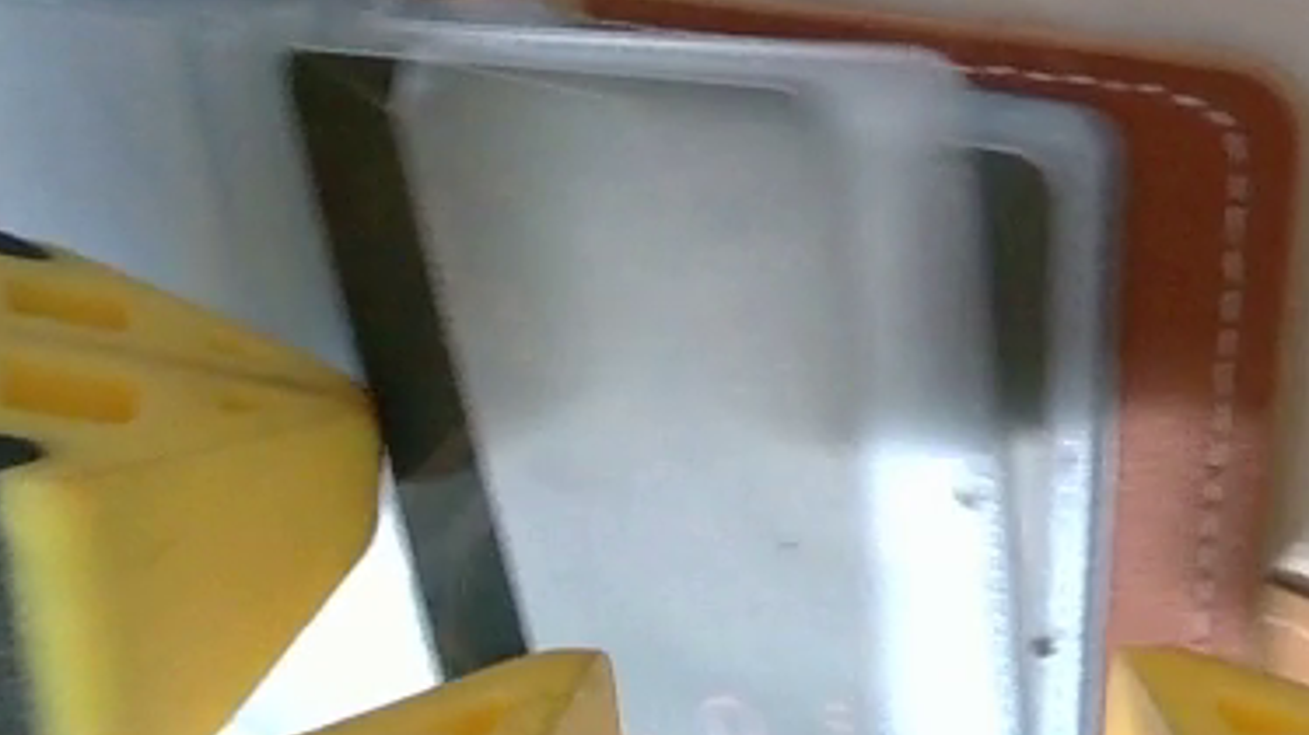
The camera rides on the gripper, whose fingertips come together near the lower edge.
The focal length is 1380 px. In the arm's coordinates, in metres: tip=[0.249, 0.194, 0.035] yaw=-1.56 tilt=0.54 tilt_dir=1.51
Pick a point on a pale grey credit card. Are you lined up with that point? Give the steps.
Pale grey credit card: pixel (750, 498)
Going straight down, the gripper lands at: (995, 545)
Error right in the picture ≈ -0.021 m
Error up in the picture ≈ -0.002 m
Picture right, in the arm's axes = (cos(yaw), sin(yaw)) = (cos(-1.56), sin(-1.56)) = (0.011, -1.000)
Picture up, in the arm's axes = (-sin(yaw), cos(yaw)) = (1.000, 0.011)
Move = error right * picture right + error up * picture up = -0.021 * (0.011, -1.000) + (-0.002) * (1.000, 0.011) = (-0.002, 0.021) m
Goal = tip + move = (0.249, 0.194) + (-0.002, 0.021) = (0.247, 0.215) m
Length of the move = sqrt((-0.002)^2 + 0.021^2) = 0.021 m
Lined up (within 0.02 m)? 0.021 >= 0.02, so no
